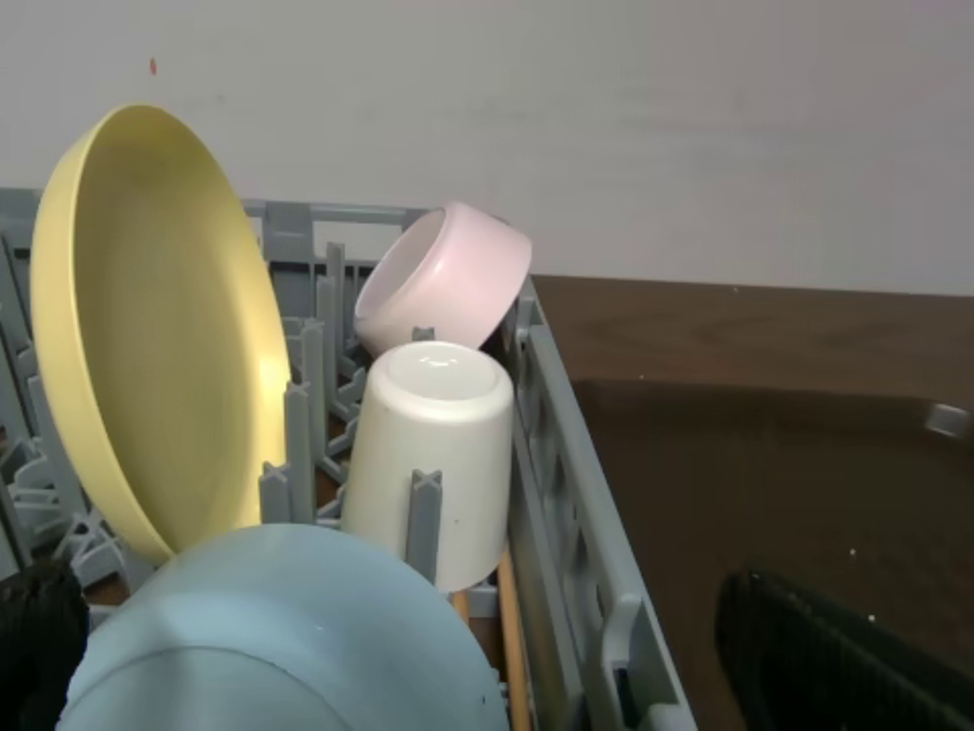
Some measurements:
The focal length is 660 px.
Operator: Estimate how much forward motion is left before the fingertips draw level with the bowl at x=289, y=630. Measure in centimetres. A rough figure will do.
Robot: 3cm
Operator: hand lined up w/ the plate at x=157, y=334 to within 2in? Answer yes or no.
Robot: no
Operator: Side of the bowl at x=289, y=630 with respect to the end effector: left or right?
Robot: left
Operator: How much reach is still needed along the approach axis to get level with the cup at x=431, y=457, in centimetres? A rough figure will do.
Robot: 14cm
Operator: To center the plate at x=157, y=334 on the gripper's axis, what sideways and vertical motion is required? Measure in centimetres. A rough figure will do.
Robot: 10cm to the left, 4cm down
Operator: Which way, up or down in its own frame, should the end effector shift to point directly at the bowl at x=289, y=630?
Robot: down
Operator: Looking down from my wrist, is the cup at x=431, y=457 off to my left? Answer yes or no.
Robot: no
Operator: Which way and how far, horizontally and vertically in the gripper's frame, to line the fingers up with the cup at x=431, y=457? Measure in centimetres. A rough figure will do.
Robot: 1cm to the right, 7cm down
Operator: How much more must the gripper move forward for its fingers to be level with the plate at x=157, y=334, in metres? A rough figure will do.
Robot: 0.19m
